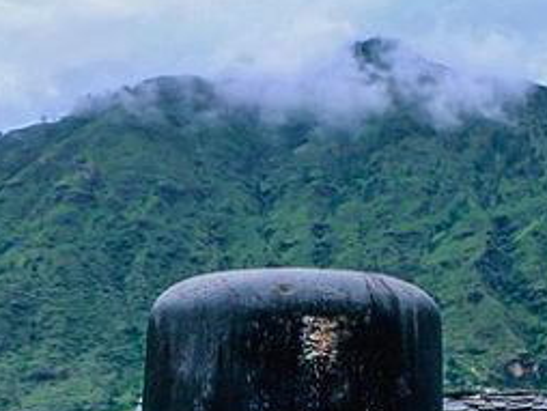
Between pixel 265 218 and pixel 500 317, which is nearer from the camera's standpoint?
pixel 500 317

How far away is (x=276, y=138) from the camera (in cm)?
7808

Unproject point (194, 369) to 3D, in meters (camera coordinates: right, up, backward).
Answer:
(-0.29, -0.61, -5.70)

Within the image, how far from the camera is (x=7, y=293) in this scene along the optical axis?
56.6 meters

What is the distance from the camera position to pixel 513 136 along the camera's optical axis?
70.8 metres

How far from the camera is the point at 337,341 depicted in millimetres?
5588

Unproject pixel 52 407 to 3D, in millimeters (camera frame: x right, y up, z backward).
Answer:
(-6891, -6319, -47511)

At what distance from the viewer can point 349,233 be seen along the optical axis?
58.9m

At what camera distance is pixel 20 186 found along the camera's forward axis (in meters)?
67.1

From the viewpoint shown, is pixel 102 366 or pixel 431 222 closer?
pixel 102 366

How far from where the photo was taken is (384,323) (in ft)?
18.6

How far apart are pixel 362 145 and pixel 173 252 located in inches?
669

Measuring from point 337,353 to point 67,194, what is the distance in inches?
2312

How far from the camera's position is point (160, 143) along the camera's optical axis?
72108 mm

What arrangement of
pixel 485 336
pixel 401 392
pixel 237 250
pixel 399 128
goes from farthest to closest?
1. pixel 399 128
2. pixel 237 250
3. pixel 485 336
4. pixel 401 392

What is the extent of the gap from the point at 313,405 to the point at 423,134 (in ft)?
221

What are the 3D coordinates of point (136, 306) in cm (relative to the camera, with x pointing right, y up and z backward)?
(-489, -362, -5457)

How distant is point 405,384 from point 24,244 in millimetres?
56357

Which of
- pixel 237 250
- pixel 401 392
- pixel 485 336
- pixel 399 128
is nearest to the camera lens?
pixel 401 392

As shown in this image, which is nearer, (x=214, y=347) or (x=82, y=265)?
(x=214, y=347)

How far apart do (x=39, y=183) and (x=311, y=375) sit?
203 feet

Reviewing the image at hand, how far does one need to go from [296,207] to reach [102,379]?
16236mm

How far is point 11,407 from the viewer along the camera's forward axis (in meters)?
48.6
